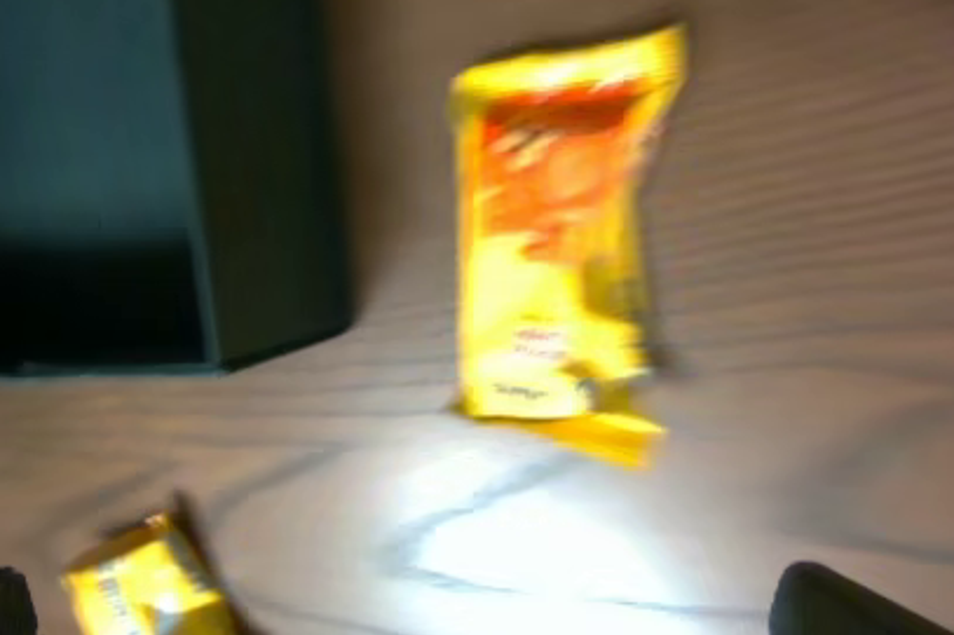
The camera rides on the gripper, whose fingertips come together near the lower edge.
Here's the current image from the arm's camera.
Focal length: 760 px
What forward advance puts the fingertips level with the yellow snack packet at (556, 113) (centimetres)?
15.2 cm.
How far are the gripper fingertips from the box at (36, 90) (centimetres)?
29.8 cm.
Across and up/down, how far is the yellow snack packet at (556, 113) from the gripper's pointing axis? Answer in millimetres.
Right by 46 mm; up by 42 mm.
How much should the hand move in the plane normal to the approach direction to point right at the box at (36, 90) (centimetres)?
Left by 14.9 cm; up by 3.8 cm.
